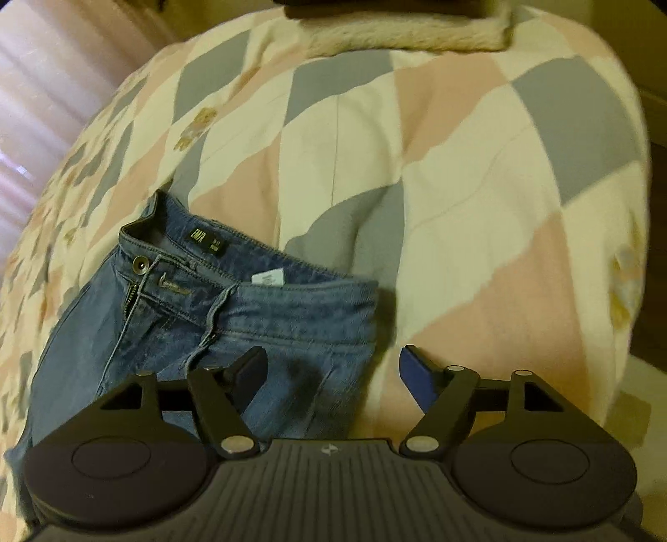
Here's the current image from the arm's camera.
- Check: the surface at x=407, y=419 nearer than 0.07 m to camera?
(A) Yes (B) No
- (B)
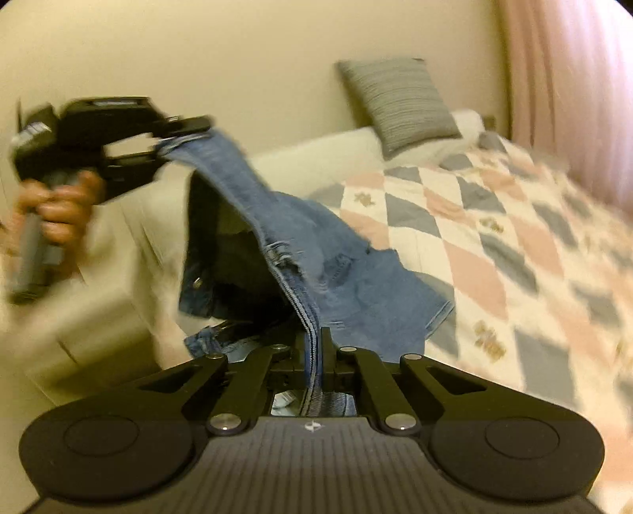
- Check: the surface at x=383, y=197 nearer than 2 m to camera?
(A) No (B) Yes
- (B)
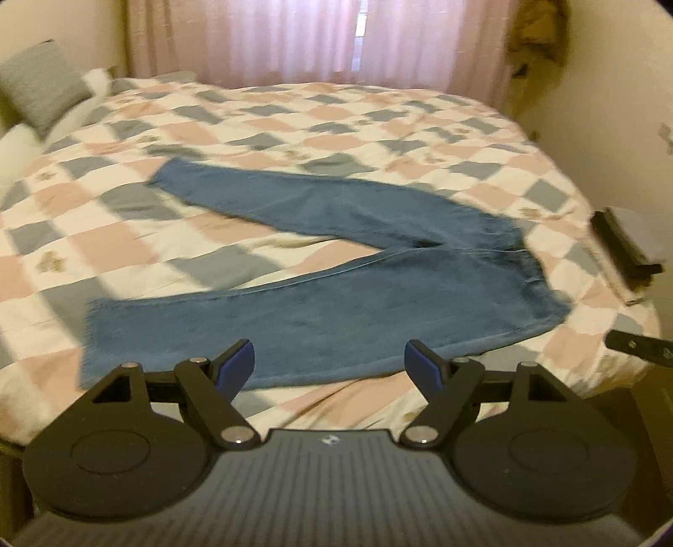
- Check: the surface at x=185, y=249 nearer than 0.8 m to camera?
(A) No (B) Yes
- (B)
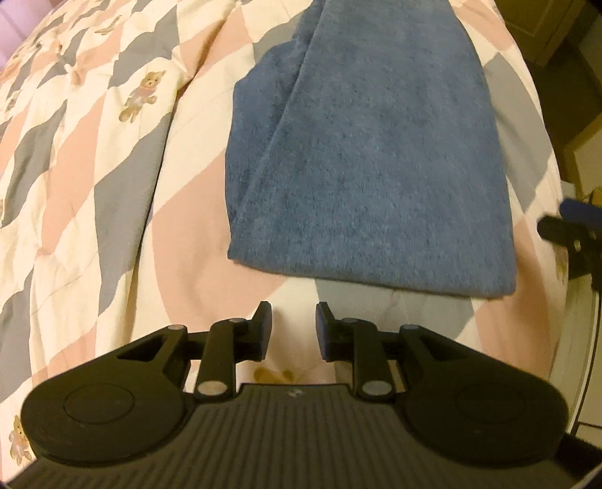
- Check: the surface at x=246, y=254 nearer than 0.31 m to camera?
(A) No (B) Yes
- (B)
